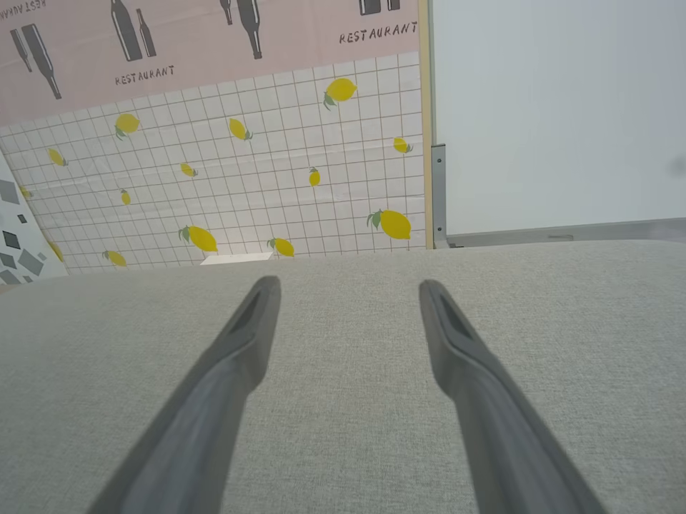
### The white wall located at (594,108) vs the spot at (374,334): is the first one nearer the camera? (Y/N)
N

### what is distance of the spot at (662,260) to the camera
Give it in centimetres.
37.6 cm

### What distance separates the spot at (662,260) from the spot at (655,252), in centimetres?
2.3 cm

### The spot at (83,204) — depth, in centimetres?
107.5 cm

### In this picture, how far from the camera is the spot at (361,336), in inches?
12.5 in

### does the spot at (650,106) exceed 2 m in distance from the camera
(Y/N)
N

